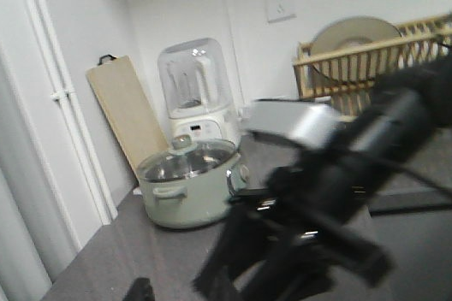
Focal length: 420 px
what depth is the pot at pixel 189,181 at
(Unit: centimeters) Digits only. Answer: 87
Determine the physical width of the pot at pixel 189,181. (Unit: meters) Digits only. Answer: 0.23
